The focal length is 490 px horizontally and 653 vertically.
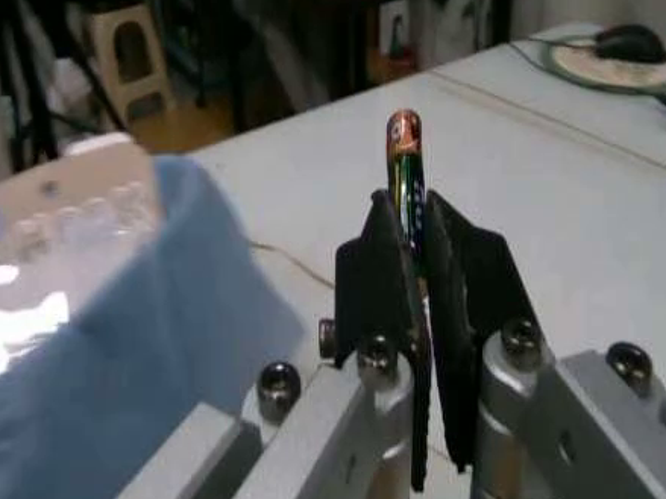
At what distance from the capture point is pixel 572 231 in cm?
45.3

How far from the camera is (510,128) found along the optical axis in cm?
60.4

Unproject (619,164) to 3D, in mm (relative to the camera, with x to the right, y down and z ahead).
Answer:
(322, -71, 530)

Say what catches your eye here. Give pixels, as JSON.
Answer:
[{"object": "small thin shiny stick", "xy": [404, 156]}]

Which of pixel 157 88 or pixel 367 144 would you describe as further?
pixel 157 88

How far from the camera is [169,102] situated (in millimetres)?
2720

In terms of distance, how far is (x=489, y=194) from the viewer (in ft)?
1.660

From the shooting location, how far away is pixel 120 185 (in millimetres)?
275

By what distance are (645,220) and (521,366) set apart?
0.463 meters

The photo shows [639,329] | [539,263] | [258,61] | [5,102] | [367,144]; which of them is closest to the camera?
[639,329]

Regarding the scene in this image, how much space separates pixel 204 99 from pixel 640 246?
8.251ft

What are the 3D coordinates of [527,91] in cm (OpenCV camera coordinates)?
(27.7, -16.9, 68.0)

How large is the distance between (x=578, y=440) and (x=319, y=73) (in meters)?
2.160

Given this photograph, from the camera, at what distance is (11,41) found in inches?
40.86

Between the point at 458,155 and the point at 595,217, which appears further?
the point at 458,155

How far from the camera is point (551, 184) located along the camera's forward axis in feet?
1.674

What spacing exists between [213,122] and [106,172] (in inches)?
93.44

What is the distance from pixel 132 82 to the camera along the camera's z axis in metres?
2.598
